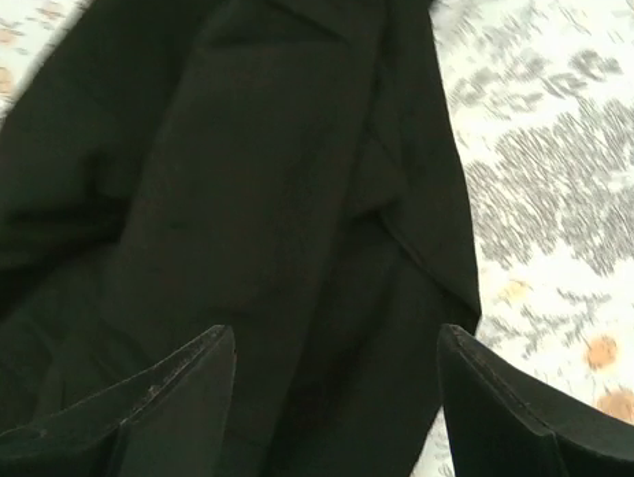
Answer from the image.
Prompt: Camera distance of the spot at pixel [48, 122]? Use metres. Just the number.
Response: 0.272

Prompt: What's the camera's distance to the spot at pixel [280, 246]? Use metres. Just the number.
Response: 0.257

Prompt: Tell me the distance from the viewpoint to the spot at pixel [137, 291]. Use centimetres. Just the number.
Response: 26.0

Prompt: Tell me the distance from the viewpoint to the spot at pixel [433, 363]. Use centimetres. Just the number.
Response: 31.0

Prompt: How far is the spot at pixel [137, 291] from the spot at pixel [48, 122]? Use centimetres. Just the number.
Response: 9.5

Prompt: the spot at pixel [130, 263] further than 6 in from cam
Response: yes

